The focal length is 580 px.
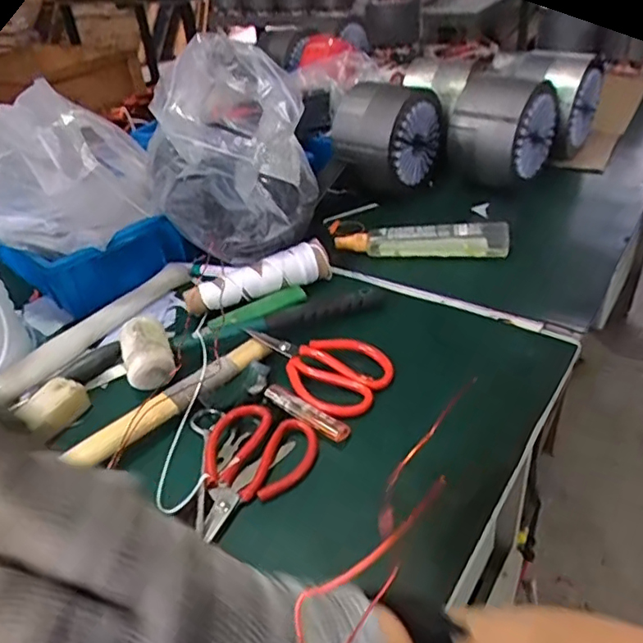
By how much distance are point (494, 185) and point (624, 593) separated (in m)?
0.86

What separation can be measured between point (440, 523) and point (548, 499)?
104.5 cm

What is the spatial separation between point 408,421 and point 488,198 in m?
0.43

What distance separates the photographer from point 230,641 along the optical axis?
0.16 meters

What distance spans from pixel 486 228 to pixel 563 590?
0.80 meters

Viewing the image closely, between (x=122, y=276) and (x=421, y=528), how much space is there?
477mm

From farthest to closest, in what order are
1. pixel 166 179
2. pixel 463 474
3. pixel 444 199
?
pixel 444 199 > pixel 166 179 > pixel 463 474

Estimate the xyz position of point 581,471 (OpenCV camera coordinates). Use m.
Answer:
(0.633, 0.365, 1.423)

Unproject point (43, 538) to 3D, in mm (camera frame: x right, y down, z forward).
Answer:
(-71, 56, 150)

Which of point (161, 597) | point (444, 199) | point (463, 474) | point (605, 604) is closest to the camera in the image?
point (161, 597)

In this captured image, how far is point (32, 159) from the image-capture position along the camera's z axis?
1.989 ft

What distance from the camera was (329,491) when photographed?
1.553 feet

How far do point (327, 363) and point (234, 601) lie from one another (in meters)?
0.41

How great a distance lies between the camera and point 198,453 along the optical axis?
0.50m

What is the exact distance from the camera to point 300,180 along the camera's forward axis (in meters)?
0.69

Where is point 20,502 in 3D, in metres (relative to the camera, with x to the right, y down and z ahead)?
(-0.078, 0.047, 0.151)

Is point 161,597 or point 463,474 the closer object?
point 161,597

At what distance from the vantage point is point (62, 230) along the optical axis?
0.69m

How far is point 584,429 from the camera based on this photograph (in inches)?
57.50

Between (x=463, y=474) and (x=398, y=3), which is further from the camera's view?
(x=398, y=3)

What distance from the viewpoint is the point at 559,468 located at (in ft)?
4.60

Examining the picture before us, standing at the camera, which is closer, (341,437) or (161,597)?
(161,597)

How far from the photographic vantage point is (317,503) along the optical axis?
466 millimetres
